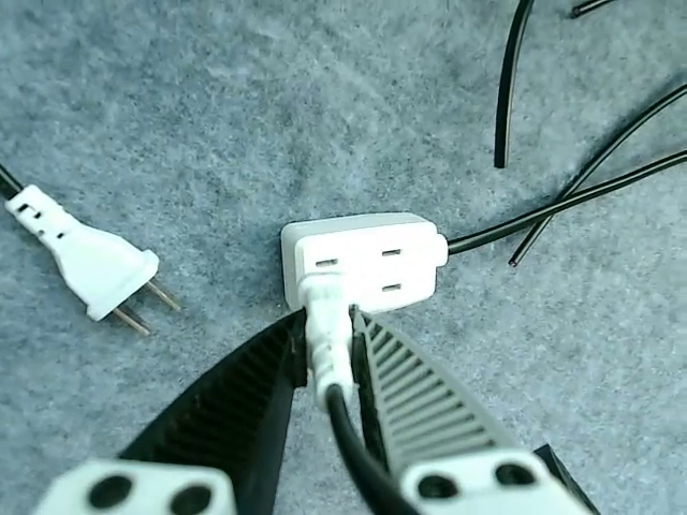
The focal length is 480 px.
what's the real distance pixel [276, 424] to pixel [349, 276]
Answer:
2.4 inches.
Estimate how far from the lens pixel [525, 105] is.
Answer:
6.9 inches.
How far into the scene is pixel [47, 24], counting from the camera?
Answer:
4.8 inches.
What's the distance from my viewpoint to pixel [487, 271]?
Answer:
7.7 inches.
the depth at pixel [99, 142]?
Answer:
5.3 inches.
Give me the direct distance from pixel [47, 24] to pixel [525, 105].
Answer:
5.9 inches.
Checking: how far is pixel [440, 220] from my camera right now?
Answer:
7.0 inches.
